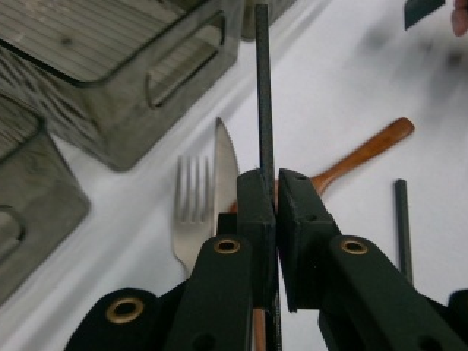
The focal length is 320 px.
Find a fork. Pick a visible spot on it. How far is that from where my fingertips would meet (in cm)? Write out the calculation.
Where the fingertips would meet: pixel (269, 196), depth ≈ 11.4 cm
Fork: pixel (193, 186), depth ≈ 21.1 cm
Forward = object depth − fingertip depth = 21.1 − 11.4 = 9.7 cm
Right of the fingertips ≈ -4.2 cm
Down from the fingertips ≈ 0.0 cm
Distance = √(forward² + right² + down²) = √(9.7² + (-4.2)² + 0.0²) = 10.6 cm
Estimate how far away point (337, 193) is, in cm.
22.1
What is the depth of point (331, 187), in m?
0.223
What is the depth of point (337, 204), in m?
0.217
